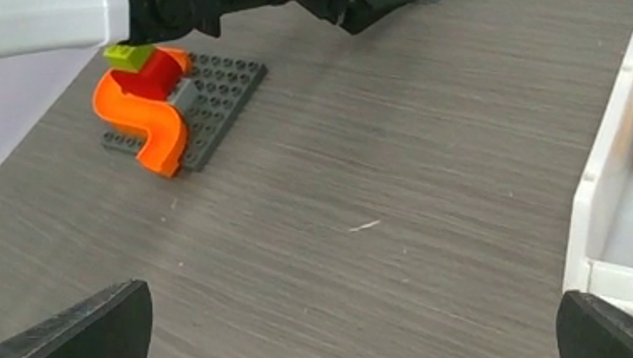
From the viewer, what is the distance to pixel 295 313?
53.4 cm

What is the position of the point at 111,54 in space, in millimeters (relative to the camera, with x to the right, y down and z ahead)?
(-182, -110, 665)

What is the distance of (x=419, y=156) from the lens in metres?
0.580

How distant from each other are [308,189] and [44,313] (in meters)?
0.251

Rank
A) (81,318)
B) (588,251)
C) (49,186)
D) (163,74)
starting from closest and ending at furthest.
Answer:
(81,318), (588,251), (163,74), (49,186)

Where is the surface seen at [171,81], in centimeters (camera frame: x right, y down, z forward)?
(-13.4, -9.1, 69.2)

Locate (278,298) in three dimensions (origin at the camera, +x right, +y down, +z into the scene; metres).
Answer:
(-0.028, 0.091, 0.546)

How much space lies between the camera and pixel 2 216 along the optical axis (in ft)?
2.382

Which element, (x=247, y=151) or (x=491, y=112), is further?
(x=247, y=151)

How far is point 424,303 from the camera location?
19.64 inches

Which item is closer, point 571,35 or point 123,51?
point 571,35

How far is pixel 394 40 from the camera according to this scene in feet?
2.203

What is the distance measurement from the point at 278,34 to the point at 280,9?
0.040 m

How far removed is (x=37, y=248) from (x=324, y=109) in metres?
0.294

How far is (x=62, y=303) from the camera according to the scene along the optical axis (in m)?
0.626

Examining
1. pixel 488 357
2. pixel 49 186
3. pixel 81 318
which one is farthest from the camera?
pixel 49 186

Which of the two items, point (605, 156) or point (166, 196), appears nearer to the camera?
point (605, 156)

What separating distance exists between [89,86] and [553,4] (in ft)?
1.592

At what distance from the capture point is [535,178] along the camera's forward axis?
527 mm

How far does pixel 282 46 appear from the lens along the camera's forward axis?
0.723 meters

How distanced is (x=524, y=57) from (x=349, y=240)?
0.704ft

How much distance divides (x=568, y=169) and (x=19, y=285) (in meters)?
0.482

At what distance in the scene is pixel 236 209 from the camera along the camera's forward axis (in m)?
0.618
